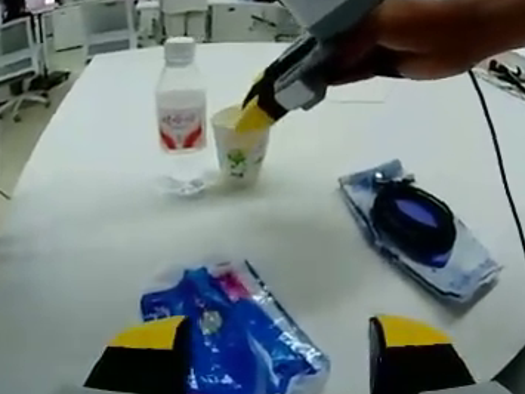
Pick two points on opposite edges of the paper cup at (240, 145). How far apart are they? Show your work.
Physical size ≈ 5.8 cm
Edges: (216, 145), (266, 145)
Apparent size = 266 − 216 = 50 px
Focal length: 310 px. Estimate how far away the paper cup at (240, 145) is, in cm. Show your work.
Distance = focal length × physical size / apparent size = 310 × 5.8 / 50 = 36.0 cm
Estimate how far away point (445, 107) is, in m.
0.75
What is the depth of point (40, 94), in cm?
230.5
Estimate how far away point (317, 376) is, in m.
0.20
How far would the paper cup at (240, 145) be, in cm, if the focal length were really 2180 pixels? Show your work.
Distance = focal length × physical size / apparent size = 2180 × 5.8 / 50 = 252.9 cm
